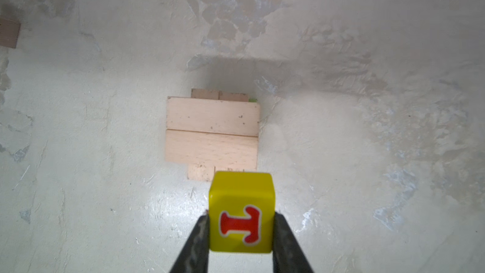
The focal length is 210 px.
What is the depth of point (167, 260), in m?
0.23
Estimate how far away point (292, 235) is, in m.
0.08
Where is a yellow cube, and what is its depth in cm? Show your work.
Location: (241, 192)
Edges: (209, 211), (274, 213)
Apparent size = √((274 − 209)² + (213 − 211)²) = 65 px
Real size ≈ 2.8 cm
Depth = focal length × real size / apparent size = 210 × 2.8 / 65 = 9.0 cm
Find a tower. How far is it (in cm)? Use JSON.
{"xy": [213, 128], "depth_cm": 16.3}
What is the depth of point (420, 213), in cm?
20.3
